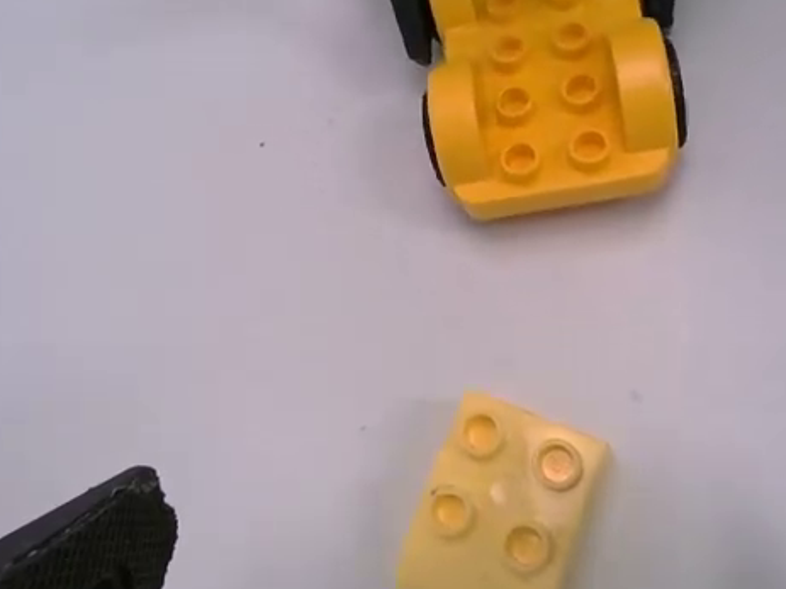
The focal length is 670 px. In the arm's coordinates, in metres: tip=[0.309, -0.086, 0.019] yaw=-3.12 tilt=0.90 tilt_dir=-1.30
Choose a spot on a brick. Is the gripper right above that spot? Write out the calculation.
Brick: at (503, 530)
Spot straight below the gripper: (539, 518)
Gap right in the image ≈ -0.007 m
Gap up in the image ≈ -0.003 m
Image right, in the arm's axes = (cos(yaw), sin(yaw)) = (cos(-3.12), sin(-3.12)) = (-1.000, -0.022)
Image up, in the arm's axes = (-sin(yaw), cos(yaw)) = (0.022, -1.000)
Move = gap right × image right + gap up × image up = -0.007 × (-1.000, -0.022) + (-0.003) × (0.022, -1.000) = (0.007, 0.003) m
Goal = tip + move = (0.309, -0.086) + (0.007, 0.003) = (0.316, -0.083) m
Distance to move = √(0.007² + 0.003²) = 0.008 m
Lined up (within 0.02 m)? 0.008 < 0.02, so yes
